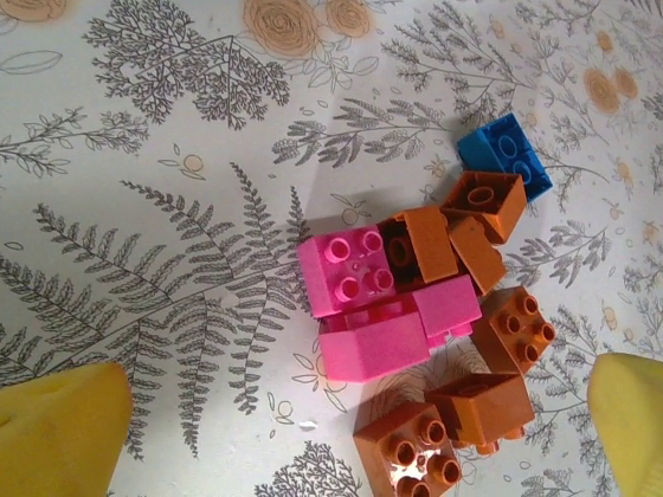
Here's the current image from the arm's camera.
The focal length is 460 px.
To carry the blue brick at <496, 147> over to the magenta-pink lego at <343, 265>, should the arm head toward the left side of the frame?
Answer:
yes
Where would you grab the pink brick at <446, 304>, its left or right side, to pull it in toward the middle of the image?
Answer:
left
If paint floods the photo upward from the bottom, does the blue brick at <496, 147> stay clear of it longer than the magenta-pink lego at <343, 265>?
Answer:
yes
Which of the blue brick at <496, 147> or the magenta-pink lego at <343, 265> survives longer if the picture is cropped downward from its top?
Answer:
the magenta-pink lego
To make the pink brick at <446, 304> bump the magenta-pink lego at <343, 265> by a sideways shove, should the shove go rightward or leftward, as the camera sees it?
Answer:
leftward
